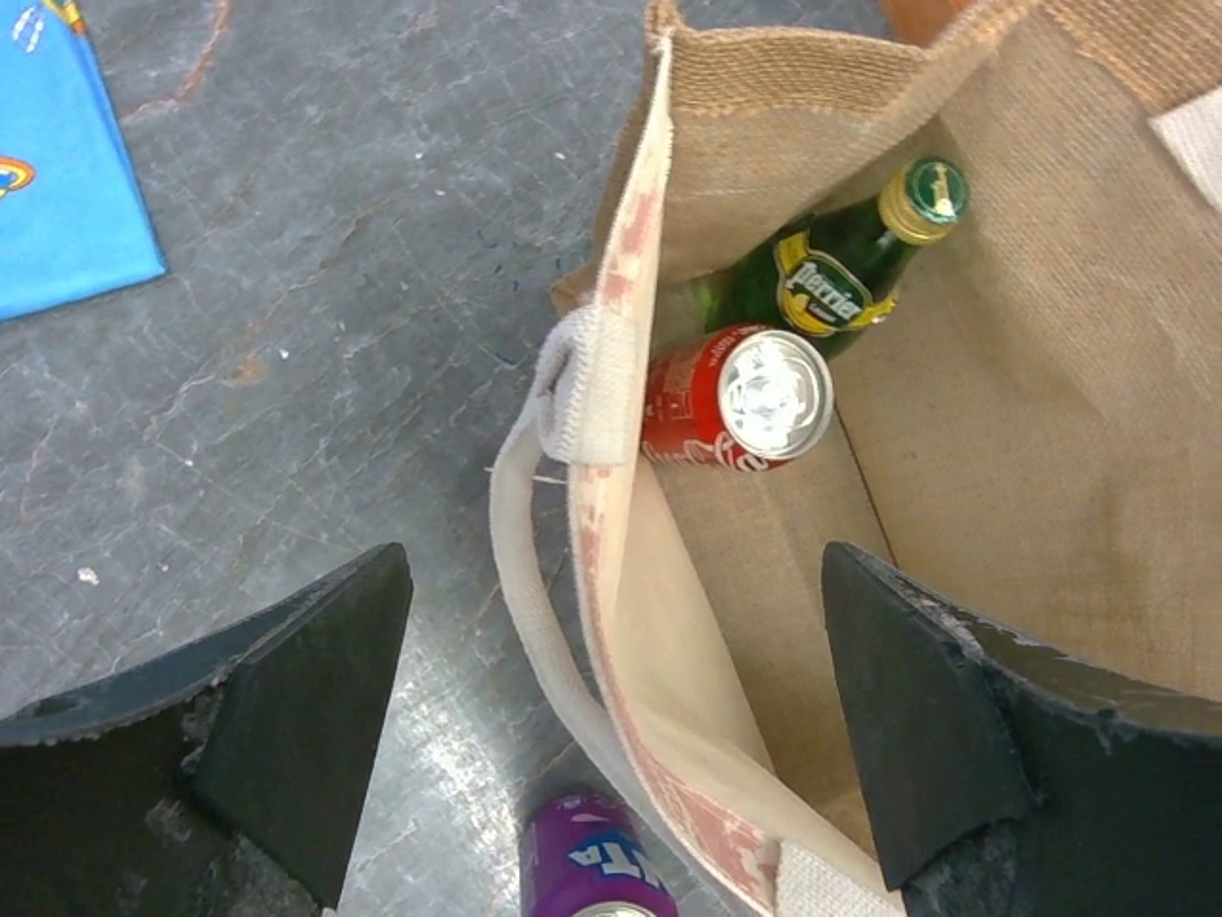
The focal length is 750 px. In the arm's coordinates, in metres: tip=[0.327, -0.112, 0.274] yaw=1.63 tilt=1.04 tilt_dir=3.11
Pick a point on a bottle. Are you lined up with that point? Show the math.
Bottle: at (850, 268)
Spot straight below the gripper: (590, 556)
Offset right in the picture ≈ 0.114 m
Offset up in the picture ≈ 0.115 m
Picture right, in the arm's axes = (cos(yaw), sin(yaw)) = (cos(1.63), sin(1.63)) = (-0.059, 0.998)
Picture up, in the arm's axes = (-sin(yaw), cos(yaw)) = (-0.998, -0.059)
Move = offset right × picture right + offset up × picture up = 0.114 × (-0.059, 0.998) + 0.115 × (-0.998, -0.059) = (-0.121, 0.107) m
Goal = tip + move = (0.327, -0.112) + (-0.121, 0.107) = (0.206, -0.005) m
Length of the move = √((-0.121)² + 0.107²) = 0.162 m
Lined up (within 0.02 m)? 0.162 ≥ 0.02, so no
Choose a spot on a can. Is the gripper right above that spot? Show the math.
Can: at (743, 400)
Spot straight below the gripper: (590, 556)
Offset right in the picture ≈ 0.075 m
Offset up in the picture ≈ 0.066 m
Picture right, in the arm's axes = (cos(yaw), sin(yaw)) = (cos(1.63), sin(1.63)) = (-0.059, 0.998)
Picture up, in the arm's axes = (-sin(yaw), cos(yaw)) = (-0.998, -0.059)
Move = offset right × picture right + offset up × picture up = 0.075 × (-0.059, 0.998) + 0.066 × (-0.998, -0.059) = (-0.070, 0.071) m
Goal = tip + move = (0.327, -0.112) + (-0.070, 0.071) = (0.257, -0.041) m
Length of the move = √((-0.070)² + 0.071²) = 0.100 m
Lined up (within 0.02 m)? 0.100 ≥ 0.02, so no
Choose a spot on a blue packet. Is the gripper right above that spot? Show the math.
Blue packet: at (58, 172)
Spot straight below the gripper: (590, 556)
Offset right in the picture ≈ -0.247 m
Offset up in the picture ≈ 0.196 m
Picture right, in the arm's axes = (cos(yaw), sin(yaw)) = (cos(1.63), sin(1.63)) = (-0.059, 0.998)
Picture up, in the arm's axes = (-sin(yaw), cos(yaw)) = (-0.998, -0.059)
Move = offset right × picture right + offset up × picture up = -0.247 × (-0.059, 0.998) + 0.196 × (-0.998, -0.059) = (-0.181, -0.258) m
Goal = tip + move = (0.327, -0.112) + (-0.181, -0.258) = (0.146, -0.370) m
Length of the move = √((-0.181)² + (-0.258)²) = 0.315 m
Lined up (within 0.02 m)? 0.315 ≥ 0.02, so no
